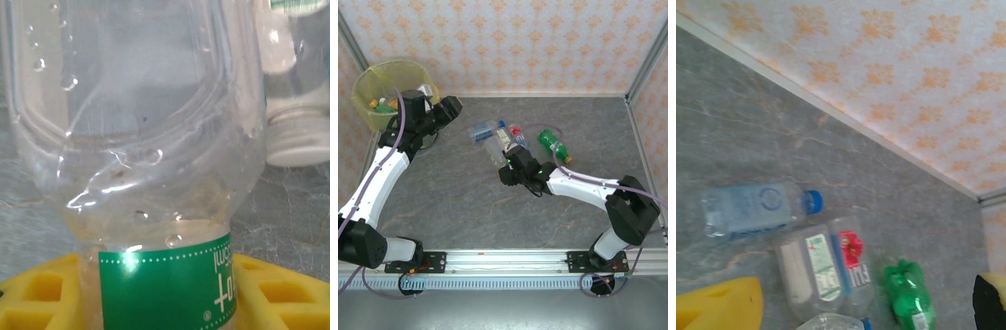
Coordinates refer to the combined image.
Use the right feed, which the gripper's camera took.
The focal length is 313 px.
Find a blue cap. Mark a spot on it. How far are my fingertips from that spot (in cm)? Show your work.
Where the fingertips would meet: at (866, 290), depth ≈ 9.4 cm
Blue cap: at (814, 202), depth ≈ 41.2 cm
Ahead = object depth - fingertip depth = 41.2 - 9.4 = 31.8 cm
Right of the fingertips ≈ -6.5 cm
Down from the fingertips ≈ 0.1 cm
Total distance = √(ahead² + right² + down²) = √(31.8² + (-6.5)² + 0.1²) = 32.5 cm
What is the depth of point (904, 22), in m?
0.44
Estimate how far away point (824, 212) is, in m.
0.47
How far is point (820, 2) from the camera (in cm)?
41.4
